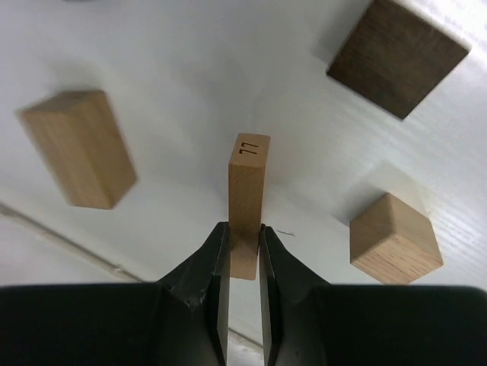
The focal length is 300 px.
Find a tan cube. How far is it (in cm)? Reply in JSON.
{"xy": [394, 248], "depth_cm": 13.3}
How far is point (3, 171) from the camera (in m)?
0.219
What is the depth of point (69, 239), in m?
0.253
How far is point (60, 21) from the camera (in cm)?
13.9
